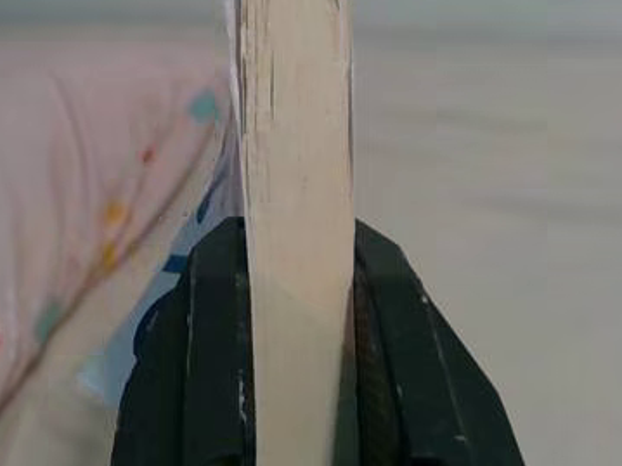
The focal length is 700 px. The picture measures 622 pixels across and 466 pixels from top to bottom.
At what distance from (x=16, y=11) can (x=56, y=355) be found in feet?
1.928

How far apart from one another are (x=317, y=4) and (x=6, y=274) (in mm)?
372

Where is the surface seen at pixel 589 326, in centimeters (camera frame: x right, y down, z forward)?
(18.7, 6.1, 51.6)

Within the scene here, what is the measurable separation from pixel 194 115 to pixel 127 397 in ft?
1.715

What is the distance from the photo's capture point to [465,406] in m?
0.074

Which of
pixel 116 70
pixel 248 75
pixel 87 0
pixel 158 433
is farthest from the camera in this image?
pixel 87 0

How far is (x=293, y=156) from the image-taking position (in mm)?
89

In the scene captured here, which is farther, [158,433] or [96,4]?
[96,4]

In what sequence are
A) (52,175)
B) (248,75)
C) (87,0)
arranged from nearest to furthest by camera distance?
(248,75)
(52,175)
(87,0)

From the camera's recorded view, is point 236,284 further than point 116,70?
No

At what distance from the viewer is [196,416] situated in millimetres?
69

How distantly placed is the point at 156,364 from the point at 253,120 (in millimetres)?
33

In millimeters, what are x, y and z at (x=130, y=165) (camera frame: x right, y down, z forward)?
(-136, -51, 518)

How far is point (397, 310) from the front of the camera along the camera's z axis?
0.267ft

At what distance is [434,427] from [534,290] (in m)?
0.495

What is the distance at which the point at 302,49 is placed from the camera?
0.092 metres

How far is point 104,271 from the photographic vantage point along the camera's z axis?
1.707ft

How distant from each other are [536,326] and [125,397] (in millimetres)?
477

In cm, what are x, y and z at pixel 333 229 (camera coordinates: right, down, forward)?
(0.3, -0.1, 8.7)

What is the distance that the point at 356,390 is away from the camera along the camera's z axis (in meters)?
0.085

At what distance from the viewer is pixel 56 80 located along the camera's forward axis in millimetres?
497

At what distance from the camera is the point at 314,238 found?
0.285 ft

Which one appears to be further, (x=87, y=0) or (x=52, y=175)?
(x=87, y=0)
